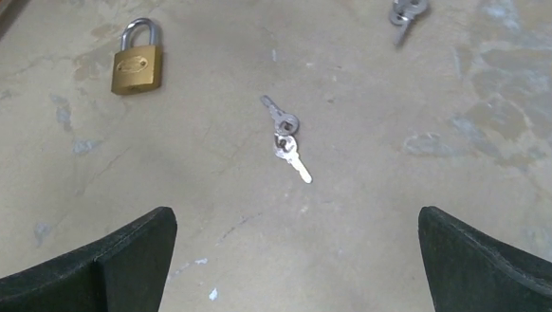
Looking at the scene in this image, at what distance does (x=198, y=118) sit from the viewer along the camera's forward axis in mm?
286

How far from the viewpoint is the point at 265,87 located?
0.27 meters

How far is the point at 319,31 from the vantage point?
270 mm

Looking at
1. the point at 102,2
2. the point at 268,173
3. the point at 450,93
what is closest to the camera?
the point at 450,93

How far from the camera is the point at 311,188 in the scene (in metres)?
0.24

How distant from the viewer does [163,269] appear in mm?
139

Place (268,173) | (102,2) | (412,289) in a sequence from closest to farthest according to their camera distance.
(412,289)
(268,173)
(102,2)

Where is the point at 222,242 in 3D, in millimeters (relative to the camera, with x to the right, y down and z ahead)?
(-33, 53, 255)

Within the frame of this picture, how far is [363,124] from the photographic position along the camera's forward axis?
9.52 inches

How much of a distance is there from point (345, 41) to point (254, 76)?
64mm

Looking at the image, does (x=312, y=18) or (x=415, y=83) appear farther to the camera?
(x=312, y=18)

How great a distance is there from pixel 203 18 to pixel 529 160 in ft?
0.77

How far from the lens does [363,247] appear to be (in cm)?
22.3

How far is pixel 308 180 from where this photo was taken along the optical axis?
245 millimetres

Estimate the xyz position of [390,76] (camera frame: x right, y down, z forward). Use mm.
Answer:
(68, -47, 244)

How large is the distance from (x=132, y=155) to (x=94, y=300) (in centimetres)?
21.7

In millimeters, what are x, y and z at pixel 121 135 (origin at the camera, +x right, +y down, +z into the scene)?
(-112, -15, 307)

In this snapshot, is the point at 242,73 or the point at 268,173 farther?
the point at 242,73

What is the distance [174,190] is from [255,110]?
0.08 metres

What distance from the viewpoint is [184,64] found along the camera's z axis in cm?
30.3

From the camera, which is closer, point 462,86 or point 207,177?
point 462,86

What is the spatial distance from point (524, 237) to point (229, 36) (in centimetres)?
22.3

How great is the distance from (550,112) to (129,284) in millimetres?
213
